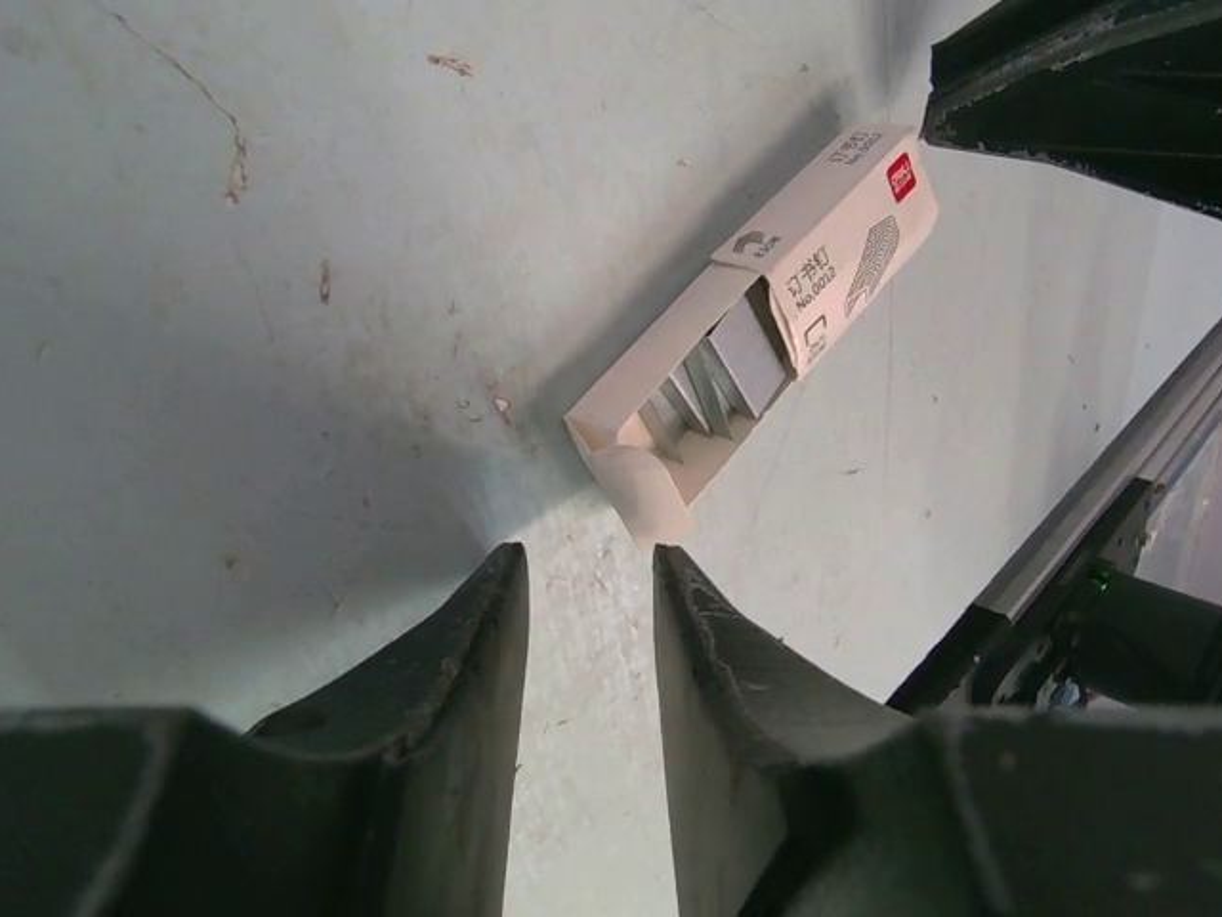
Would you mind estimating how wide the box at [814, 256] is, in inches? 1.2 inches
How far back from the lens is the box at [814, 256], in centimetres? 16.5 centimetres
